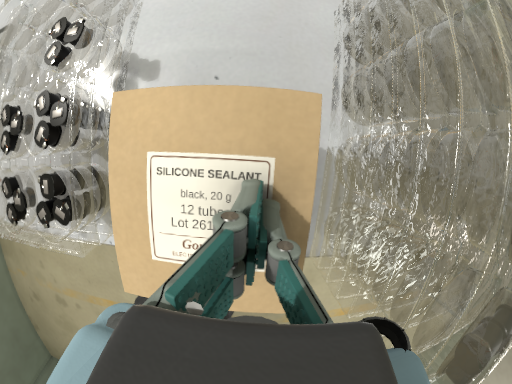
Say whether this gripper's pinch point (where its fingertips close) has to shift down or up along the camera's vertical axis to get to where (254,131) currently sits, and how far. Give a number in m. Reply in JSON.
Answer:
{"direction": "up", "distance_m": 0.059}

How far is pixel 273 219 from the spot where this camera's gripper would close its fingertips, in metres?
0.017

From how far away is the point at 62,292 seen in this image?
1098 mm

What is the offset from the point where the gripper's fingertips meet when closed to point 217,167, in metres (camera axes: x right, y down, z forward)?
(-0.028, -0.035, 0.014)

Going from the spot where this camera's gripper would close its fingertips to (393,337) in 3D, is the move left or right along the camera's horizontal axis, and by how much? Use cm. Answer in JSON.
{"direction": "right", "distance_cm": 3.2}

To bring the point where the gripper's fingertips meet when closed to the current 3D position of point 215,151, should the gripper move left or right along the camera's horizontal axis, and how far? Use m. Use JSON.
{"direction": "left", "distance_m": 0.029}

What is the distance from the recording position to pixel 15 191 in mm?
168

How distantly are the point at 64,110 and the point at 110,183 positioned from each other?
13.0 cm

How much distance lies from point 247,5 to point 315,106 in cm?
26.8

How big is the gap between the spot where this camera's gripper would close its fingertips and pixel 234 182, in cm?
3.4

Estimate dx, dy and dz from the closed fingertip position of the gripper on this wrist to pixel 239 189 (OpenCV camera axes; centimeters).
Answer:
(-1.3, -2.0, 1.6)

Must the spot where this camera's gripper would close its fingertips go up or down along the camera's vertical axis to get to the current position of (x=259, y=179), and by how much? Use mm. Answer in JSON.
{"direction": "up", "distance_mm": 27}

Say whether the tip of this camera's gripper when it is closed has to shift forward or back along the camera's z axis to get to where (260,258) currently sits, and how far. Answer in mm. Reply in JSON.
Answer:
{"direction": "back", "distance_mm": 29}

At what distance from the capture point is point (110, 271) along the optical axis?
43.65 inches

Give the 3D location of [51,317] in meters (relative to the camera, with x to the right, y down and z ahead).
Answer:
(-1.900, 1.166, 1.129)

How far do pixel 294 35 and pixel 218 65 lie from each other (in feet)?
0.422

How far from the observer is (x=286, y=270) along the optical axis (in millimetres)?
81

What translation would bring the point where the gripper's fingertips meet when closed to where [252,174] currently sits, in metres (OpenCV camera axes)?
(-0.004, -0.030, 0.015)

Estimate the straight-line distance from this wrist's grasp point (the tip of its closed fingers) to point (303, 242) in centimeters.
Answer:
4.5

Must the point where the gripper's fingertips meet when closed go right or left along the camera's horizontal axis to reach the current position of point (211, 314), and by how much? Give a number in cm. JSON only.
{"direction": "left", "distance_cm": 1.9}
